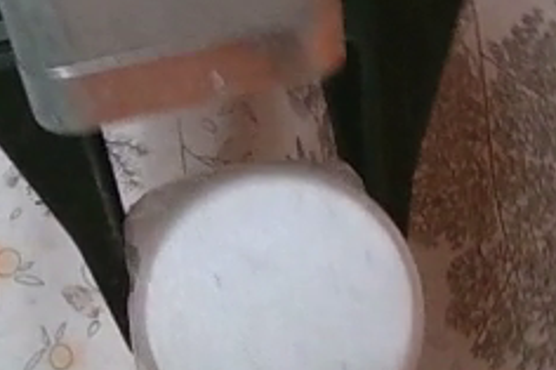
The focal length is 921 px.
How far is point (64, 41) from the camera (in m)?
0.109
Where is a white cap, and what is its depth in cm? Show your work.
Pixel: (281, 305)
Edge pixels: (131, 322), (423, 297)
Apparent size = sqrt((423 - 131)^2 + (322 - 297)^2) = 293 px
Physical size ≈ 3.8 cm
Distance = focal length * physical size / apparent size = 921 * 3.8 / 293 = 11.9 cm
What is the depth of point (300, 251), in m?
0.121
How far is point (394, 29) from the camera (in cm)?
17.6
